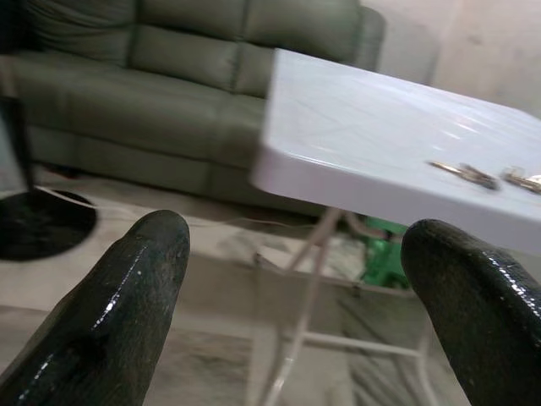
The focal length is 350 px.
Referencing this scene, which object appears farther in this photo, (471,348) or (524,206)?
(524,206)

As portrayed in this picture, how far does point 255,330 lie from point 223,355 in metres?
0.119

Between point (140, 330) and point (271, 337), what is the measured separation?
3.152 ft

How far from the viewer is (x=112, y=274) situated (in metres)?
0.065

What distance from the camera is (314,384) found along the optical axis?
879 mm

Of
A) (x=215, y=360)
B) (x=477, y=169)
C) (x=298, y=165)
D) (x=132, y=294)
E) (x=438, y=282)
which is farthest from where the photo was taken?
(x=215, y=360)

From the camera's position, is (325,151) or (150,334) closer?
(150,334)

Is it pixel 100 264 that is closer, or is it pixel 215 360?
pixel 100 264

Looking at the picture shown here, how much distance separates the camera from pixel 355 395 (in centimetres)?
87.9

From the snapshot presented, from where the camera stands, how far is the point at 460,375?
0.075 meters

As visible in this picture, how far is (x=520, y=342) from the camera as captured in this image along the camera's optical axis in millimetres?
58

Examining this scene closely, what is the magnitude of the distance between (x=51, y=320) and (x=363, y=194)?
28.5 cm

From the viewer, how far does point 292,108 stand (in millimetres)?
461

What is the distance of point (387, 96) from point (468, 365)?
0.720 metres

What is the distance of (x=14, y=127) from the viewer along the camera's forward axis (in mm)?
869

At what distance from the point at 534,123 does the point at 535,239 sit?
65.4 centimetres

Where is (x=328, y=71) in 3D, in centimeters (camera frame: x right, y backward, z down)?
(12.6, -76.8, -30.2)

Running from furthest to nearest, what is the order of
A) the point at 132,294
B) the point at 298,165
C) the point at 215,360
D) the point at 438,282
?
1. the point at 215,360
2. the point at 298,165
3. the point at 438,282
4. the point at 132,294

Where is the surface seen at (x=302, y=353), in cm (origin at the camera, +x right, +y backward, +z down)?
(8.0, -94.0, 41.9)

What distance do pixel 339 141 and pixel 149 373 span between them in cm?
34.6

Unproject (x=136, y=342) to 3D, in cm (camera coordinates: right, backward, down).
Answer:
(-2.7, -6.5, 2.7)

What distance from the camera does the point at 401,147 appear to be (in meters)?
0.425

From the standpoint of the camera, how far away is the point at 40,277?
3.046 feet
